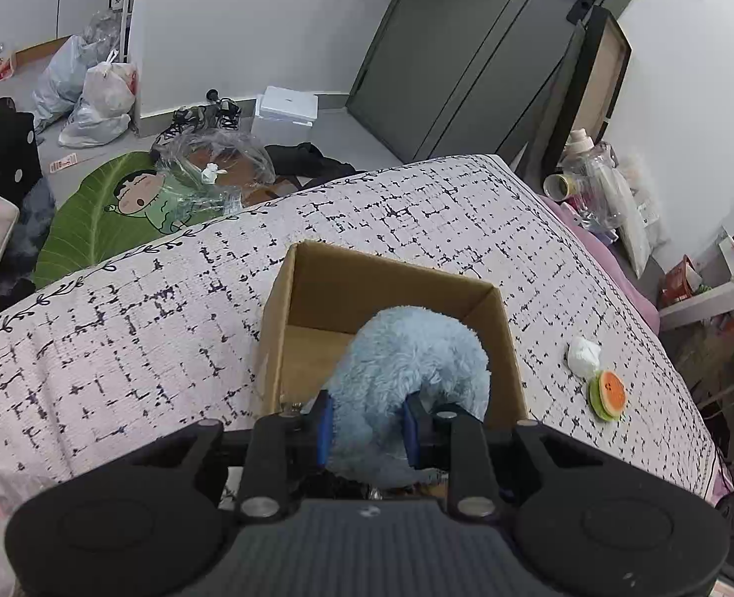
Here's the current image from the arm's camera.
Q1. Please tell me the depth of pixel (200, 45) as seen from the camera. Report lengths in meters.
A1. approx. 0.877 meters

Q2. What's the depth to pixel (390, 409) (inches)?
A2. approx. 5.1 inches

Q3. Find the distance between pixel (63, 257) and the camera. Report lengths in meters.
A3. approx. 0.653 meters

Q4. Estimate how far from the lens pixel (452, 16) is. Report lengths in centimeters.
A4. approx. 98.1 centimeters

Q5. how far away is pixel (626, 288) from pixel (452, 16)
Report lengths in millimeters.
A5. approx. 1055 millimeters

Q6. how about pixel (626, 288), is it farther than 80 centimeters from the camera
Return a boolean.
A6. false

